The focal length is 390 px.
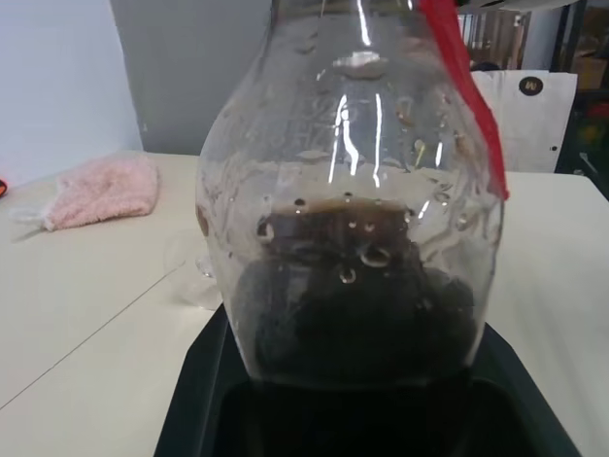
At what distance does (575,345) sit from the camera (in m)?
0.232

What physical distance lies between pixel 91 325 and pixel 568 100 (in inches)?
42.27

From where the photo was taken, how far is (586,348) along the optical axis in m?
0.229

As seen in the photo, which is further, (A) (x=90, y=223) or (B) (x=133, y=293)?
(A) (x=90, y=223)

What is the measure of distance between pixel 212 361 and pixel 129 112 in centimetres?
82.5

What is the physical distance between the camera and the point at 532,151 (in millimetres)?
971

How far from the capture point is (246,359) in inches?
2.46

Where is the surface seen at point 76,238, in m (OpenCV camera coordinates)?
(-0.243, 0.011, 0.404)

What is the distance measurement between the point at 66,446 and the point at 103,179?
38.3 centimetres

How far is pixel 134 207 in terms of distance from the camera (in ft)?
1.448

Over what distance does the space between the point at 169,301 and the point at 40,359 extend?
0.292ft

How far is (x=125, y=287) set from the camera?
31.7 centimetres

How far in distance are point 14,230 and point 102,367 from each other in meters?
0.292

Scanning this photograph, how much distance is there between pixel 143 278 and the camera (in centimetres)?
32.7

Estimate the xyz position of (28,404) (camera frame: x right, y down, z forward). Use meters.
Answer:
(-0.158, 0.100, 0.215)

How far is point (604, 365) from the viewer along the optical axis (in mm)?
218

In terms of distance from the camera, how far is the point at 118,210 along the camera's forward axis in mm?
439

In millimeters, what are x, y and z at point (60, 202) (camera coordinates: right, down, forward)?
(-296, -31, 459)

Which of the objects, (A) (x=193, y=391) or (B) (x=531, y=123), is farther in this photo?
(B) (x=531, y=123)

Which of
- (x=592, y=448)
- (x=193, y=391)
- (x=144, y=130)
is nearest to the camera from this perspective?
(x=193, y=391)

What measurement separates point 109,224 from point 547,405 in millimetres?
455

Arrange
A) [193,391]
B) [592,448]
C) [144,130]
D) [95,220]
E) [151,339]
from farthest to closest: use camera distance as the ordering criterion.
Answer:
[144,130]
[95,220]
[151,339]
[592,448]
[193,391]
